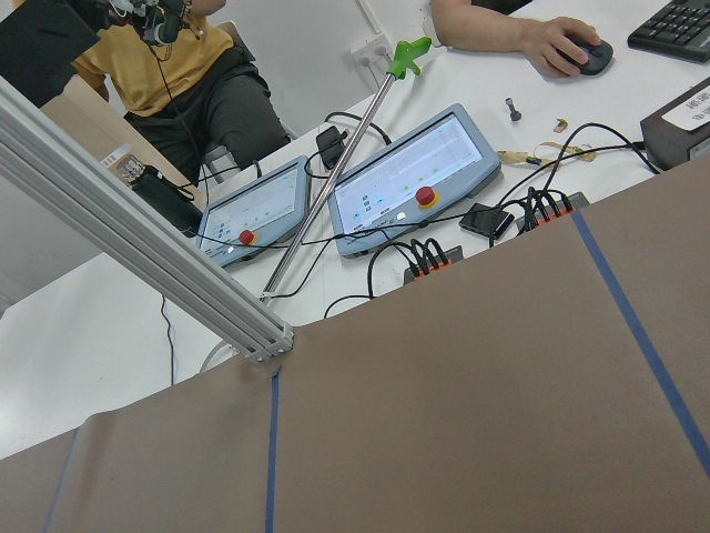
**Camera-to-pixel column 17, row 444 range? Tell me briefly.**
I'd estimate 1090 mm.

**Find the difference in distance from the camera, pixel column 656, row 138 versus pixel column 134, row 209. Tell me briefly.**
About 125 mm further away.

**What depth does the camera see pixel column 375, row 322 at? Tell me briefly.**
Looks like 614 mm.

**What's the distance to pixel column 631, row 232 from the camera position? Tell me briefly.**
508 mm.

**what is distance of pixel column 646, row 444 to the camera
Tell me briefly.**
I'd say 395 mm.

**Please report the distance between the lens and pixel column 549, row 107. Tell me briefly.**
I'd estimate 838 mm.

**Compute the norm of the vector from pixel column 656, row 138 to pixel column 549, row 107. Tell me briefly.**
About 245 mm, straight-line.

